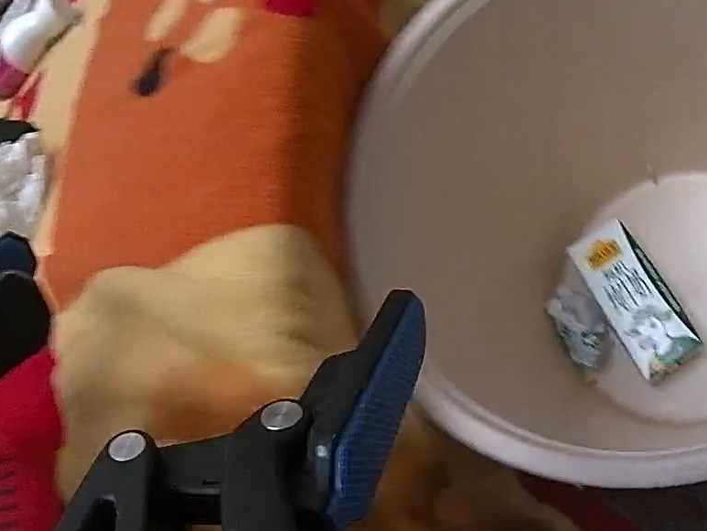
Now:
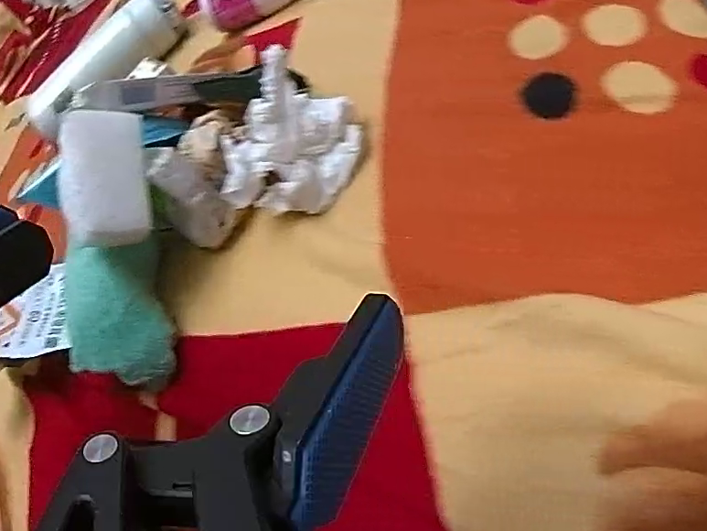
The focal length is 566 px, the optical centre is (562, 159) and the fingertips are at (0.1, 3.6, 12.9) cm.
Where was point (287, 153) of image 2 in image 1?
out of view
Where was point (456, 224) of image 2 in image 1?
[82, 223]
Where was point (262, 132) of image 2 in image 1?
out of view
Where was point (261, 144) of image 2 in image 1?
out of view
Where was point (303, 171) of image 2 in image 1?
[2, 210]
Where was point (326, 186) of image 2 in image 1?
[26, 216]
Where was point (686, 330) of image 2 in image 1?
[188, 287]
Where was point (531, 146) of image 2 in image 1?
[132, 128]
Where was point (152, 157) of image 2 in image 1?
out of view
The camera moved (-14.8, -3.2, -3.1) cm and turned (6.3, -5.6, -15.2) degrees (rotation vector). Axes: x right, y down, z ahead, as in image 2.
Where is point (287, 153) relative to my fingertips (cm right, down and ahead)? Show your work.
In image 1: out of view, so can't triangulate
Depth by eye ≈ 23.2 cm
Right of the camera ≈ -12.3 cm
Down from the camera ≈ -0.3 cm
From the fingertips = (right, down, depth) − fingertips = (-12.3, -0.3, 23.2) − (0.1, 3.6, 12.9) = (-12.4, -3.9, 10.3) cm
Between the fingers? no
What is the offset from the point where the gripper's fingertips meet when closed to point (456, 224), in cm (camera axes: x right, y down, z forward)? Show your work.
In image 1: (82, 223)
Lens distortion: too large to triangulate
Depth by eye ≈ 22.7 cm
Right of the camera = (x − centre x) × depth / focal length = (456 − 562) × 22.7 / 566 = -4.3 cm
Down from the camera = (y − centre y) × depth / focal length = (224 − 159) × 22.7 / 566 = 2.6 cm
From the fingertips = (right, down, depth) − fingertips = (-4.3, 2.6, 22.7) − (0.1, 3.6, 12.9) = (-4.4, -1.0, 9.8) cm
Between the fingers? no
